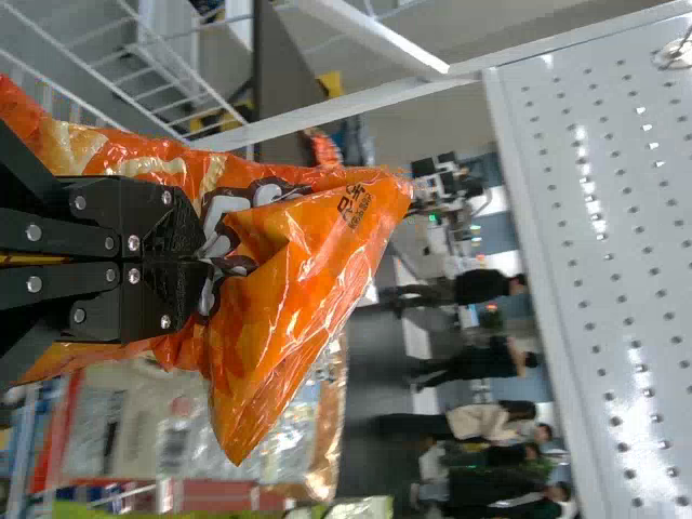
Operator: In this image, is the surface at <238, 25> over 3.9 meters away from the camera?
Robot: No
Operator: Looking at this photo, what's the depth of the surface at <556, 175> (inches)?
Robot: About 13.2 inches
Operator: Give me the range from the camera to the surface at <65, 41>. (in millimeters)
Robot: About 1487 millimeters
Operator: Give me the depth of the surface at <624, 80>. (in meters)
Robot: About 0.341 meters
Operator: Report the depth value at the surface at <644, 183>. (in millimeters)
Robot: About 315 millimeters
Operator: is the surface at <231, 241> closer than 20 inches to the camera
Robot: Yes
